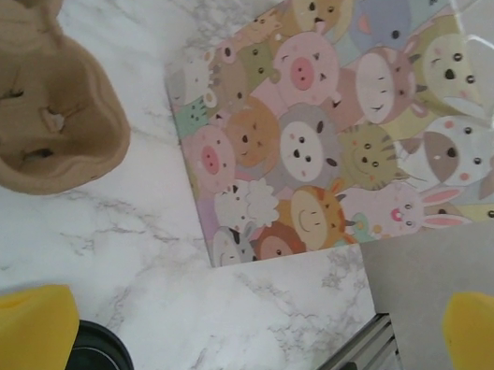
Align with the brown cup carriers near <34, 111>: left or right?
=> left
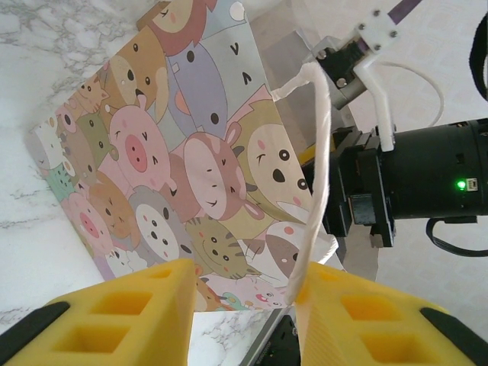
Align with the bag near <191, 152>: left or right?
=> left
